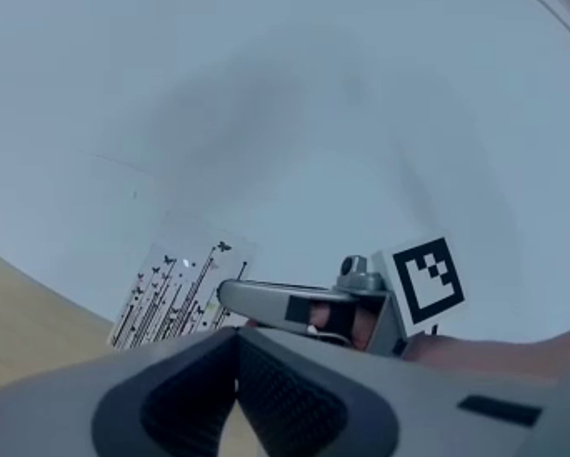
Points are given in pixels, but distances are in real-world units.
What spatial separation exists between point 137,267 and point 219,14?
21.83 inches

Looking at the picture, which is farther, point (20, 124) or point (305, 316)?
point (20, 124)

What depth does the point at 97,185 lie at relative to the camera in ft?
1.309

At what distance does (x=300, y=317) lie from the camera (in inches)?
8.44

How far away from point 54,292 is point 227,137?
499mm

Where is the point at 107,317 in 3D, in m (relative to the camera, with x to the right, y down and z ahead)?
(-0.353, 0.194, 0.424)

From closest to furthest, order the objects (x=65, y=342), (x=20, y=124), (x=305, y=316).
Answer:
(x=305, y=316) → (x=65, y=342) → (x=20, y=124)

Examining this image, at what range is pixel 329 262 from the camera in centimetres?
48.2

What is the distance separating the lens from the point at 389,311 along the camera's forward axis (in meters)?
0.212

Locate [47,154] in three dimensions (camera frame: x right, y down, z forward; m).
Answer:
(-0.499, -0.152, 0.372)

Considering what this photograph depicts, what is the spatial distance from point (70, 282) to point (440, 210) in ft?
2.602

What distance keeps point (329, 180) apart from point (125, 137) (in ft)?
1.317

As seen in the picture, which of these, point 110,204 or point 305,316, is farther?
point 110,204

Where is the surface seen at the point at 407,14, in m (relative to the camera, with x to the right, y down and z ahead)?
(0.321, -0.495, 0.472)

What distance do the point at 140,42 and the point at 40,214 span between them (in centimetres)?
43.7

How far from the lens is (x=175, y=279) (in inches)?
17.33

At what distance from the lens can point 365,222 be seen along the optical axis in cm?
48.7

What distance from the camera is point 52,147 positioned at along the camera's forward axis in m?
0.373

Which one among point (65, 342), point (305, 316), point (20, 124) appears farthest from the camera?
point (20, 124)

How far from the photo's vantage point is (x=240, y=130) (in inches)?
17.14

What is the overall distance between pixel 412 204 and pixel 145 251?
0.531 m

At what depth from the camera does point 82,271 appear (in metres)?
0.408

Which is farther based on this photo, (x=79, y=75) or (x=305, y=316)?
(x=79, y=75)
